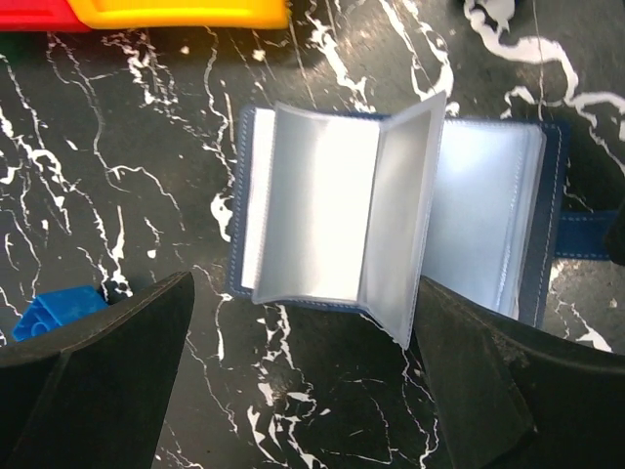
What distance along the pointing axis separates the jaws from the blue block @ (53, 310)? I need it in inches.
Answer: about 0.9 inches
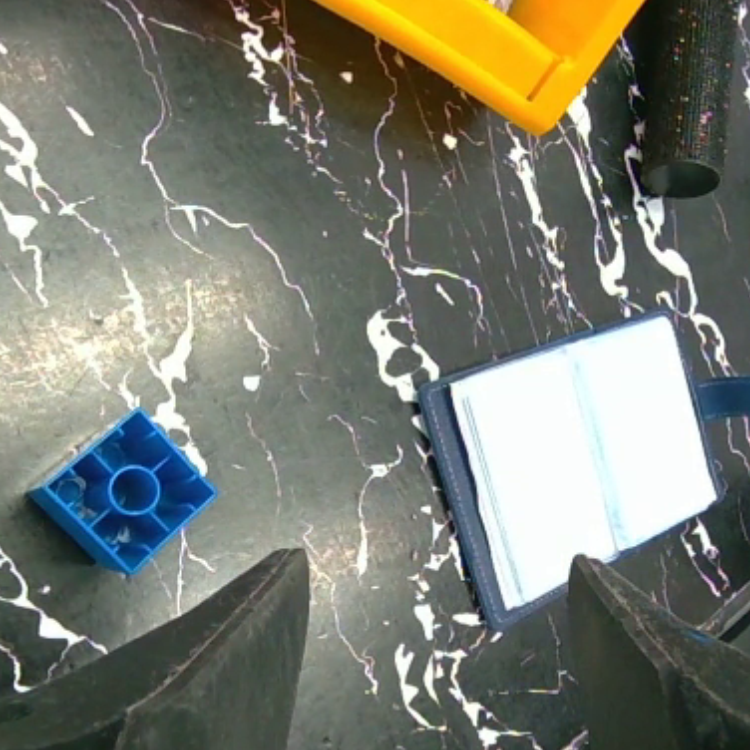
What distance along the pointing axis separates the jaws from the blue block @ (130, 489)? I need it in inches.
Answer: about 2.0 inches
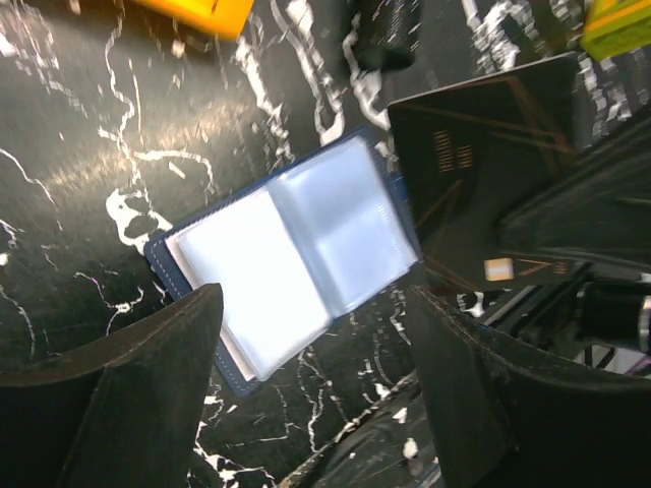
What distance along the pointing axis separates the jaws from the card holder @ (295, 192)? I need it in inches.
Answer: about 3.7 inches
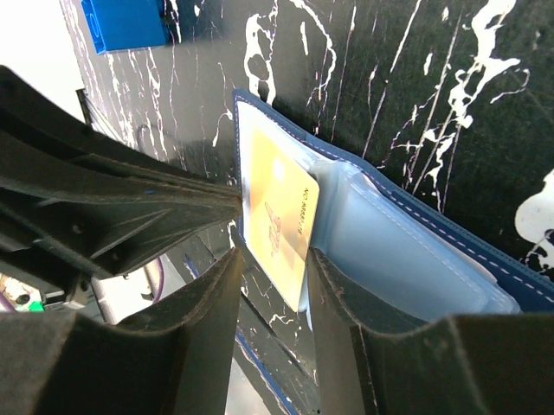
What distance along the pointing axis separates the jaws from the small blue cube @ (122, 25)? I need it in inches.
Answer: about 5.3 inches
